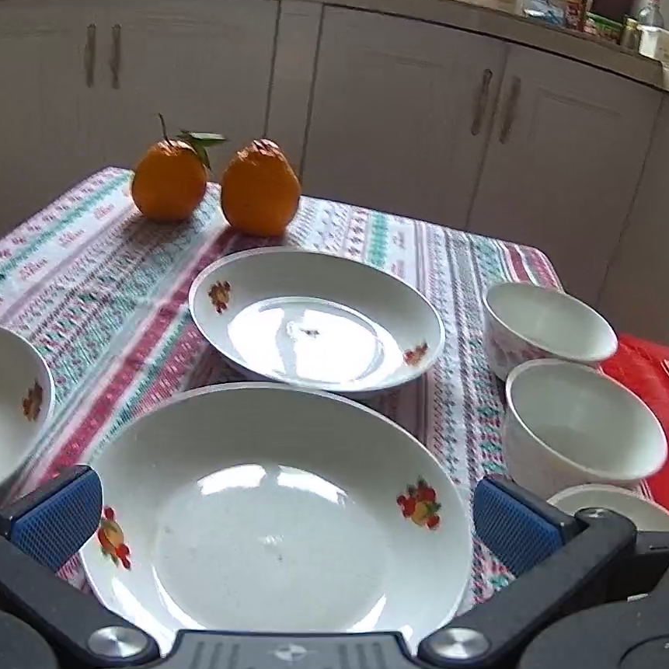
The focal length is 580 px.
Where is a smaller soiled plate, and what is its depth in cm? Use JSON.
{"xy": [302, 318], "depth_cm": 44.7}
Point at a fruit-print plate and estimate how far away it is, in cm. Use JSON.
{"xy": [259, 507], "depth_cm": 28.7}
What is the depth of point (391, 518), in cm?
28.5
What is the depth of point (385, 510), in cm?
28.9
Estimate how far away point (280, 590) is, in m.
0.248
